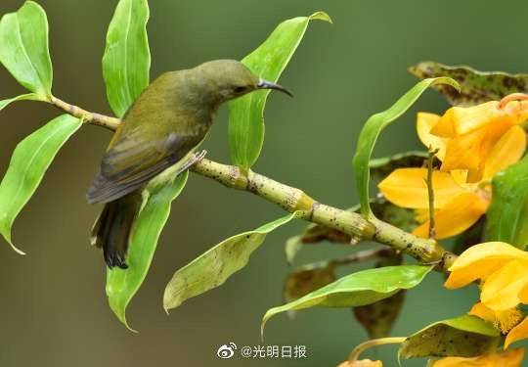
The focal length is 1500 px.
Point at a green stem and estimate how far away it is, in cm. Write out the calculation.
Pixel: (299, 203)
Opposite edges: (53, 103), (452, 261)
Apparent span = √((452 - 53)² + (261 - 103)²) = 429 px
Actual span ≈ 17.0 cm
Depth = focal length × actual span / apparent span = 1500 × 17.0 / 429 = 59.4 cm
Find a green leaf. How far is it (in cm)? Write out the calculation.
Pixel: (357, 289)
Opposite edges: (265, 314), (429, 269)
Apparent span = √((429 - 265)² + (314 - 269)²) = 170 px
Actual span ≈ 6.3 cm
Depth = focal length × actual span / apparent span = 1500 × 6.3 / 170 = 55.6 cm
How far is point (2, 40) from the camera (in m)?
0.621
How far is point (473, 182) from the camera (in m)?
0.600
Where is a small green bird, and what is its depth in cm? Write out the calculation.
Pixel: (161, 142)
Opposite edges: (93, 244), (226, 60)
Apparent span = √((226 - 93)² + (244 - 60)²) = 227 px
Actual span ≈ 9.8 cm
Depth = focal length × actual span / apparent span = 1500 × 9.8 / 227 = 64.8 cm
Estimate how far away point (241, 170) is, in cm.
60.0
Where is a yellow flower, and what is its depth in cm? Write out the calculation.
Pixel: (461, 162)
Opposite edges: (414, 233), (521, 96)
Apparent span = √((521 - 414)² + (233 - 96)²) = 174 px
Actual span ≈ 7.1 cm
Depth = focal length × actual span / apparent span = 1500 × 7.1 / 174 = 61.2 cm
